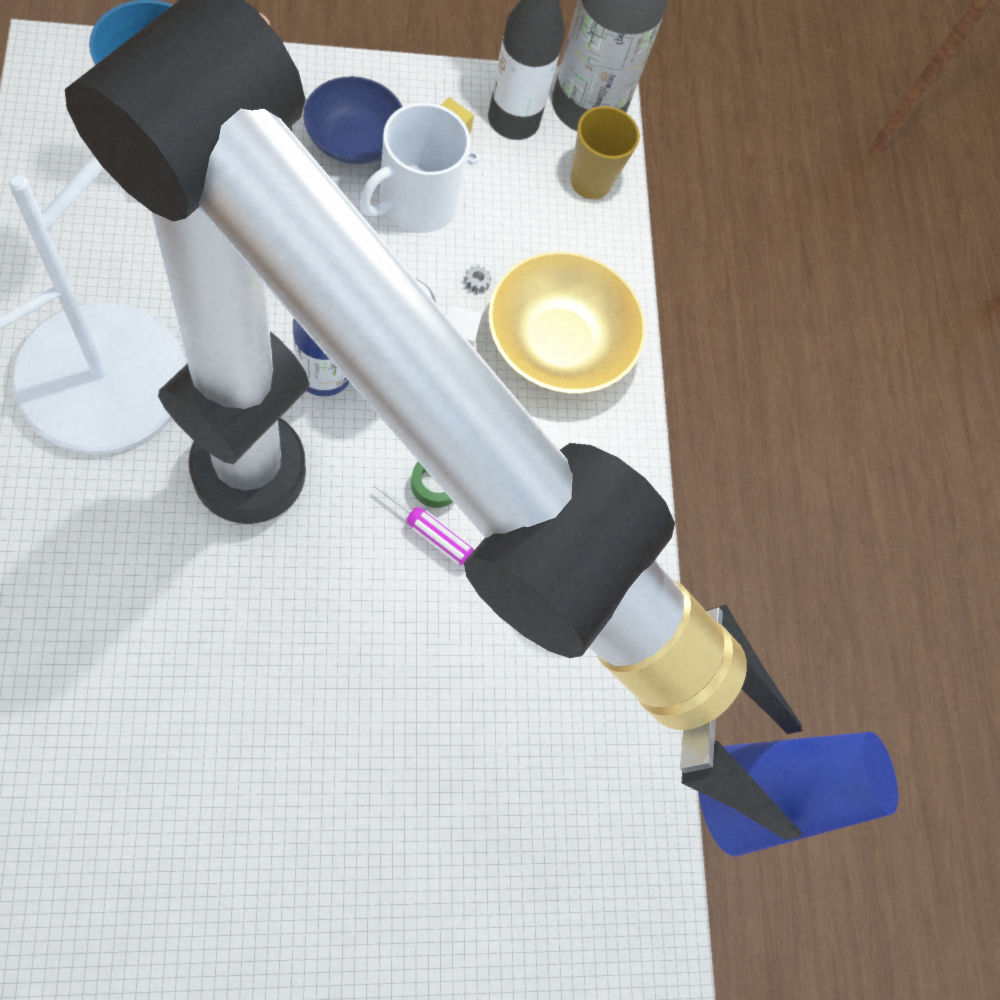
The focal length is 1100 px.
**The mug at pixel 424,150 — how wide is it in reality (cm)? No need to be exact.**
Probably around 8 cm.

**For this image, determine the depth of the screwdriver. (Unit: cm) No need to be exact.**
I'd say 103 cm.

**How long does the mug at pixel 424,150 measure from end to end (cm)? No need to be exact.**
About 13 cm.

